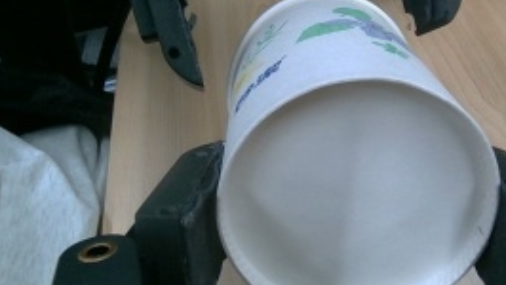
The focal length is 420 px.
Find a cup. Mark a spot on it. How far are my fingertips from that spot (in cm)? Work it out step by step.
Where the fingertips would meet: at (342, 173), depth ≈ 11.2 cm
Cup: at (358, 185), depth ≈ 7.8 cm
Forward = object depth − fingertip depth = 7.8 − 11.2 = -3.4 cm
Right of the fingertips ≈ 0.0 cm
Down from the fingertips ≈ 0.0 cm
Straight-line distance = √(forward² + right² + down²) = √((-3.4)² + 0.0² + 0.0²) = 3.4 cm
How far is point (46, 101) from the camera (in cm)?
30.8
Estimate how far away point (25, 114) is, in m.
0.298
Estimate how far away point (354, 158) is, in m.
0.076
